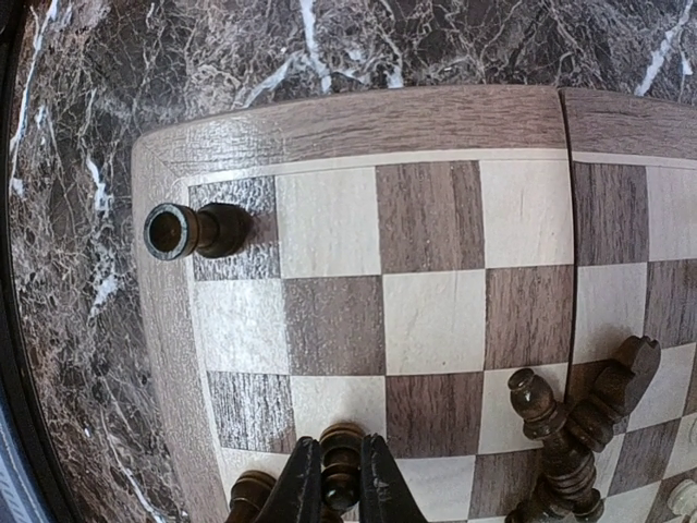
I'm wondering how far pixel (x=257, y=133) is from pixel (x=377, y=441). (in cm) 9.2
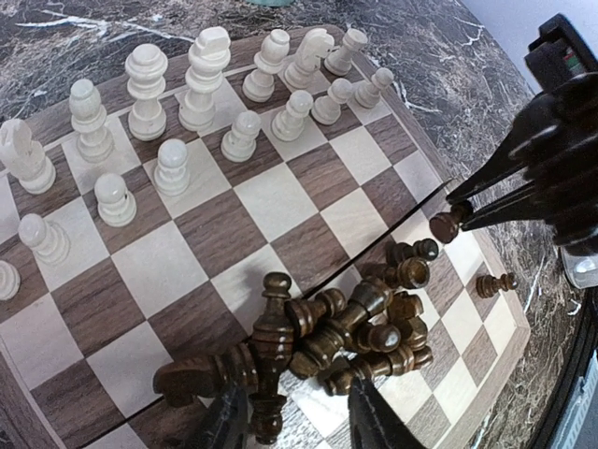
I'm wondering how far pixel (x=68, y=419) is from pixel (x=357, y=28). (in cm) 34.8
